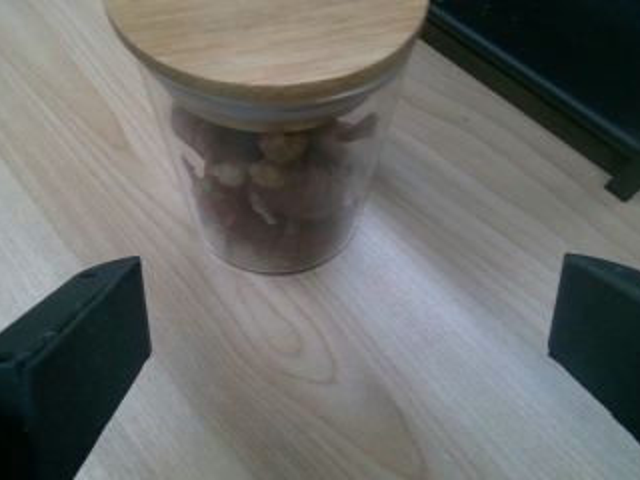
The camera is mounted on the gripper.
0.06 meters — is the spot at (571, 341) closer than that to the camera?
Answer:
no
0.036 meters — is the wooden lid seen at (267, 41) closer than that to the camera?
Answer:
no
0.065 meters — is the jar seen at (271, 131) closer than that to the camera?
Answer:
no
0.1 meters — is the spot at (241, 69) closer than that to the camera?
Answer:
yes
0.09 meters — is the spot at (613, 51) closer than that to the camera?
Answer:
no
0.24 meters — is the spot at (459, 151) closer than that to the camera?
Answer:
yes
